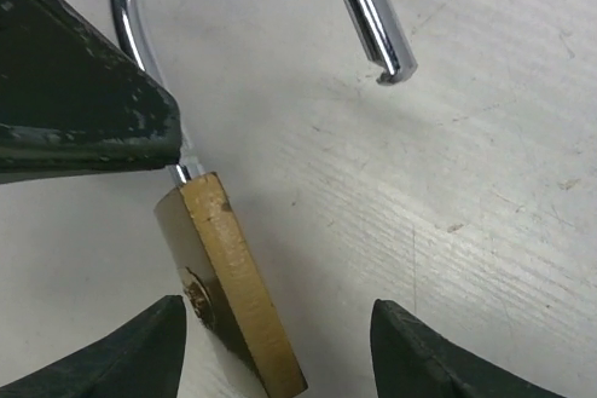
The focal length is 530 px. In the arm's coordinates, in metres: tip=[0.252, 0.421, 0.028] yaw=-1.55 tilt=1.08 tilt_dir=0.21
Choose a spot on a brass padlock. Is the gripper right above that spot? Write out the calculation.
Brass padlock: at (232, 284)
Spot straight below the gripper: (276, 311)
Offset right in the image ≈ -0.003 m
Offset up in the image ≈ 0.005 m
Image right, in the arm's axes = (cos(yaw), sin(yaw)) = (cos(-1.55), sin(-1.55)) = (0.021, -1.000)
Image up, in the arm's axes = (-sin(yaw), cos(yaw)) = (1.000, 0.021)
Move = offset right × image right + offset up × image up = -0.003 × (0.021, -1.000) + 0.005 × (1.000, 0.021) = (0.005, 0.003) m
Goal = tip + move = (0.252, 0.421) + (0.005, 0.003) = (0.257, 0.424) m
Distance to move = √(0.005² + 0.003²) = 0.006 m
Lined up (within 0.02 m)? 0.006 < 0.02, so yes
